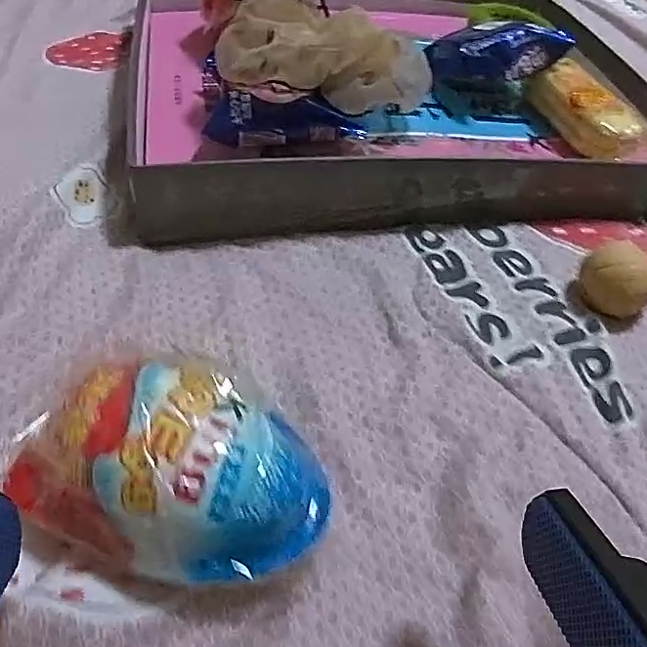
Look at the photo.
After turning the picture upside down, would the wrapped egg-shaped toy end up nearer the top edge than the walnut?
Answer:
yes
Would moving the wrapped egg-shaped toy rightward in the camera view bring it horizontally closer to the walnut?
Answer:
yes
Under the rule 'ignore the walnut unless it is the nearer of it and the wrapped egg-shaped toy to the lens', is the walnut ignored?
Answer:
yes
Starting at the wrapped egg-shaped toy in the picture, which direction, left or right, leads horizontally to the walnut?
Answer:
right
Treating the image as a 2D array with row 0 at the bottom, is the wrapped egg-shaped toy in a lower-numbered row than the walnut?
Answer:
yes
